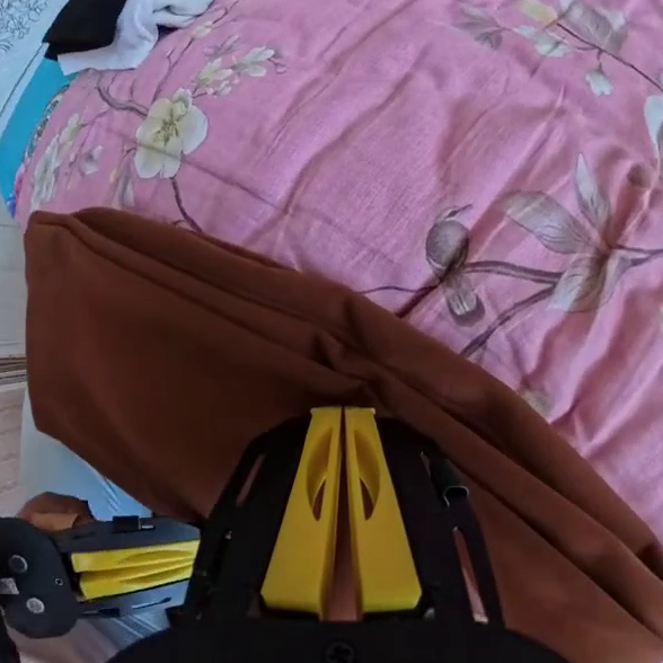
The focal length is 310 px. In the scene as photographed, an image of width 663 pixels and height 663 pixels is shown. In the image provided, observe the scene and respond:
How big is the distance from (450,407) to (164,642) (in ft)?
0.396

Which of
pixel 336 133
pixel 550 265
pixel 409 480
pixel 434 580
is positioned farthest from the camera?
pixel 336 133

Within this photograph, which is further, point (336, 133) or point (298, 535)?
point (336, 133)

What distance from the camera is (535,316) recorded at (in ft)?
0.396

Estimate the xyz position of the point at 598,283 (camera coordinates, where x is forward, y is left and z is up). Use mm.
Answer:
(111, -117, 29)

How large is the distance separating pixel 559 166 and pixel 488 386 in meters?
0.116

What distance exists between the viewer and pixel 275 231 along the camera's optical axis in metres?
0.165

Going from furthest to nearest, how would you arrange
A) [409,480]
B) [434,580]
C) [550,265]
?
[550,265], [409,480], [434,580]

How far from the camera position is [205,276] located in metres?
0.156

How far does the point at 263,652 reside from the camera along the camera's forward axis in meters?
0.033

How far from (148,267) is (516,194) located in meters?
0.193

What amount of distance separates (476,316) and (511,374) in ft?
0.098

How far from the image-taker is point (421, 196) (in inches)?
5.57

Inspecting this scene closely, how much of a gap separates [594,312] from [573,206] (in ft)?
0.166

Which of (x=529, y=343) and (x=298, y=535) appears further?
(x=529, y=343)

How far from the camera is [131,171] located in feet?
0.703

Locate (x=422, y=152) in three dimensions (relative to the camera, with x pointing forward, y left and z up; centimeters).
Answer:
(14.3, -4.3, 9.1)

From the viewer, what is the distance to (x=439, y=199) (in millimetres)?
139

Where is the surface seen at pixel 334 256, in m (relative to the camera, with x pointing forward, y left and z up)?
(0.153, -0.001, 0.037)

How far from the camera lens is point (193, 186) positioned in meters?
0.187

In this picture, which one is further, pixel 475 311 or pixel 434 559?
pixel 475 311

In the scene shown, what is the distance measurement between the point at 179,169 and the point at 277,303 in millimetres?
134

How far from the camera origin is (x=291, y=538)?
2.42 inches
